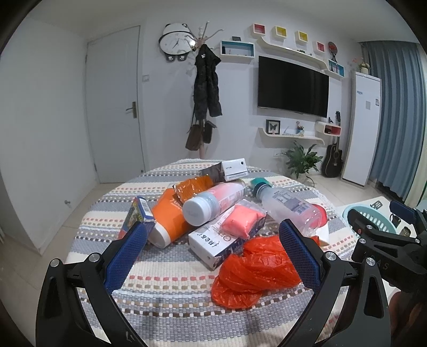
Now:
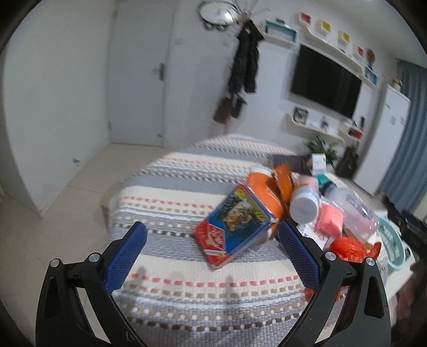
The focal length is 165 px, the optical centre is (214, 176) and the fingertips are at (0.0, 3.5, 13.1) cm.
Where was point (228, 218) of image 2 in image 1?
[129, 223]
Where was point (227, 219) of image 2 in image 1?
[129, 224]
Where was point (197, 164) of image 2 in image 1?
[139, 189]
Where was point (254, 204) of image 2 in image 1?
[138, 209]
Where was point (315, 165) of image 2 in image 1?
[228, 171]
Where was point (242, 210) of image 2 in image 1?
[134, 215]
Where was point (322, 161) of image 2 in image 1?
[238, 165]
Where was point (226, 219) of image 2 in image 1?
[128, 224]
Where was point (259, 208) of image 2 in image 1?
[140, 212]
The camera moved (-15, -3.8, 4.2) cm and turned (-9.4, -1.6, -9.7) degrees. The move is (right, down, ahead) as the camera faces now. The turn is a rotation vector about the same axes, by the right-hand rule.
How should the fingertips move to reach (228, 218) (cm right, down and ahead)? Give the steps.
Same point in image 1: (129, 223)
Lens distortion: too large to triangulate
Depth ≈ 18.2 cm
Right of the camera = (x - centre x) × depth / focal length = (228 - 214) × 18.2 / 165 = 1.5 cm
Down from the camera = (y - centre y) × depth / focal length = (218 - 176) × 18.2 / 165 = 4.6 cm
Offset = (right, down, depth) - fingertips = (1.5, 4.6, 18.2) - (0.0, 3.5, 13.1) = (1.5, 1.1, 5.1) cm
Would the fingertips close on that exact spot? no
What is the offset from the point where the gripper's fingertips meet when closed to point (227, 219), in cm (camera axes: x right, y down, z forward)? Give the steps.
Same point in image 1: (129, 224)
Lens distortion: too large to triangulate
Depth ≈ 18.3 cm
Right of the camera ≈ 1.6 cm
Down from the camera ≈ 4.8 cm
Offset = (right, down, depth) - fingertips = (1.6, 4.8, 18.3) - (0.0, 3.5, 13.1) = (1.6, 1.3, 5.2) cm
Would the fingertips close on that exact spot? no
